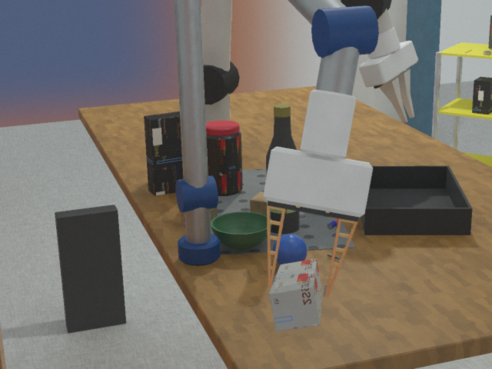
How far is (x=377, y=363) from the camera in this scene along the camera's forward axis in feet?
3.76

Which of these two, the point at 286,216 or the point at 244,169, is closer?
the point at 286,216

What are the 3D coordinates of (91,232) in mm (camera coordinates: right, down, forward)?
(-547, 170, 3043)

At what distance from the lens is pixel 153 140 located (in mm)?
1732

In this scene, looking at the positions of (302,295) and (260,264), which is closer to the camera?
(302,295)

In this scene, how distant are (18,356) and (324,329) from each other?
6.630ft

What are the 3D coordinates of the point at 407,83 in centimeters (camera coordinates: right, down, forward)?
(35.1, -21.9, 186.7)

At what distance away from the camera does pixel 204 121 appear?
138.6 cm

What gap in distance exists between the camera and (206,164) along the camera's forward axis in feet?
4.61

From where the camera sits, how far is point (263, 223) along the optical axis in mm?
1537

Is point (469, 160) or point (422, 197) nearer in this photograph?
point (422, 197)

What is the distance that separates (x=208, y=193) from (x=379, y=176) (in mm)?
493

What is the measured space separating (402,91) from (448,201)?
302mm

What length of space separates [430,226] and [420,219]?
0.02 m

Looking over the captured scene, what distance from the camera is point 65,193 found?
4604mm

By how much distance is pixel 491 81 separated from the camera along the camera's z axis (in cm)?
322.1

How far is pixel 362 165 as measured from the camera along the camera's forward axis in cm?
96.5
